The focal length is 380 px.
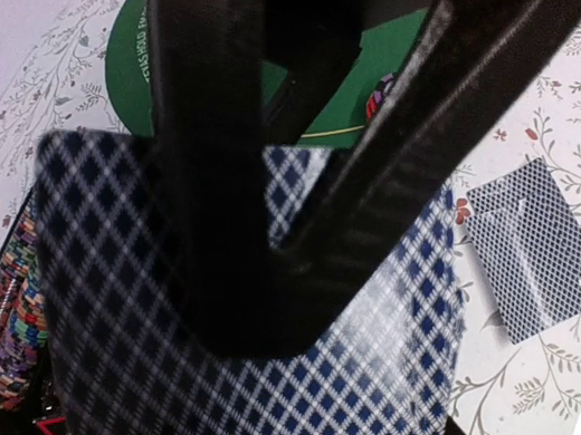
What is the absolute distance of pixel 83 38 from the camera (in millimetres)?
404

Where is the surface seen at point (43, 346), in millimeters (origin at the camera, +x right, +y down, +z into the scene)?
(-193, 100, 242)

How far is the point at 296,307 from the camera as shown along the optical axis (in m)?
0.050

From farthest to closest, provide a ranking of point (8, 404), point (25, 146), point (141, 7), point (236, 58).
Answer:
1. point (141, 7)
2. point (25, 146)
3. point (8, 404)
4. point (236, 58)

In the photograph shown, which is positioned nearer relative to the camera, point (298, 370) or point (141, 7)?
point (298, 370)

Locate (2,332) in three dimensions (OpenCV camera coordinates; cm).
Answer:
(-23.9, 9.5, 24.4)

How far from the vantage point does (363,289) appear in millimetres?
54

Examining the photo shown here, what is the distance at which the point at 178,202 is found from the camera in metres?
0.043

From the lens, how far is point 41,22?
437mm

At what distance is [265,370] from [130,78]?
368 millimetres

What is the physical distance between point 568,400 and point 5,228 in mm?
508

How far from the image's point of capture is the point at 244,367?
0.165 feet

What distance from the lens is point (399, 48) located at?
0.921 feet

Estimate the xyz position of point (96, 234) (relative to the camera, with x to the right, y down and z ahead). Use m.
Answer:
(-0.023, 0.002, 0.042)

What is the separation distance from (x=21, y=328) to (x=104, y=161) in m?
0.277

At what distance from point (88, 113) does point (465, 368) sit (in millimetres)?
397

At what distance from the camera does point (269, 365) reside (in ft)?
0.168

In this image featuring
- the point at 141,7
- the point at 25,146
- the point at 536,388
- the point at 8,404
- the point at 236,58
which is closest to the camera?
the point at 236,58

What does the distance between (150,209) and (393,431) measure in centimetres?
5.2

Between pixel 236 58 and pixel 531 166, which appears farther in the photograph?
pixel 531 166

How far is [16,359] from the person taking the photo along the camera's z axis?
22.6 cm

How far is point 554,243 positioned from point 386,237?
217mm

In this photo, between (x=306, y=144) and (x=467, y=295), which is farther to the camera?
(x=306, y=144)
